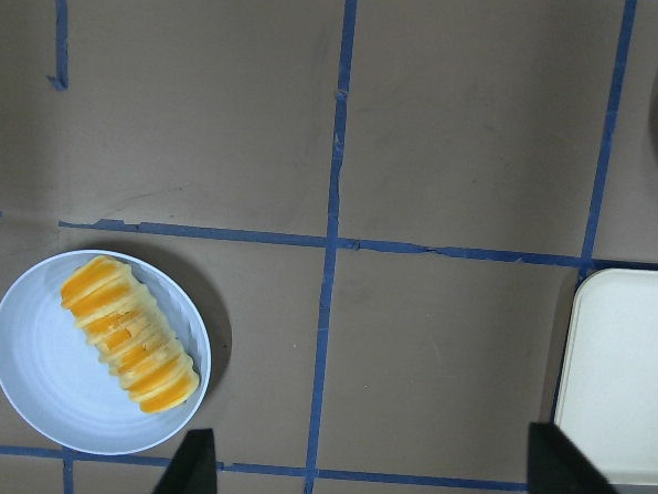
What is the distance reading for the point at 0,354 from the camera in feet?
1.537

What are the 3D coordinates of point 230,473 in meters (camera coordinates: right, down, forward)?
(-0.101, 0.231, 0.521)

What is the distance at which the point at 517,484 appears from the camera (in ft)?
1.716

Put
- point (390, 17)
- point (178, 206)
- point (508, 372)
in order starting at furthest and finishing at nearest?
1. point (508, 372)
2. point (178, 206)
3. point (390, 17)

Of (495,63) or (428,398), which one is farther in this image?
(428,398)

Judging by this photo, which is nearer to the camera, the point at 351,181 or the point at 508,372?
the point at 351,181

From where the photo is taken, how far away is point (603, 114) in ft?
1.484

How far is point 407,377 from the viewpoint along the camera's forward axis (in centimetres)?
50.0

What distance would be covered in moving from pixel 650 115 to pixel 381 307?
29.4cm

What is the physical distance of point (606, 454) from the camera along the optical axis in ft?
1.687

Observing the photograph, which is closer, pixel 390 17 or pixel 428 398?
pixel 390 17

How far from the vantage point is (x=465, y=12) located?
436 millimetres

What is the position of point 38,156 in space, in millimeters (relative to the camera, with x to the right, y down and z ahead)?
(-259, -81, 458)

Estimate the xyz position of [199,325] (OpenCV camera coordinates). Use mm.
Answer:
(-119, 72, 470)

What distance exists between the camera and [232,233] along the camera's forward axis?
0.472m

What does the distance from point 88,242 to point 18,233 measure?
0.065 metres

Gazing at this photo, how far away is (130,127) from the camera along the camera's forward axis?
0.453 metres

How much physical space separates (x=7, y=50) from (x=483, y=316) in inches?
19.12

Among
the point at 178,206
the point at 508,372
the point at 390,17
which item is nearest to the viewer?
the point at 390,17

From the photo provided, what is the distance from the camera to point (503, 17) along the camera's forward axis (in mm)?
437

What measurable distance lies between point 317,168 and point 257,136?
0.059m

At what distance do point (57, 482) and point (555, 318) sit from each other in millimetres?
525

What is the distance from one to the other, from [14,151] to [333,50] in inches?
11.66
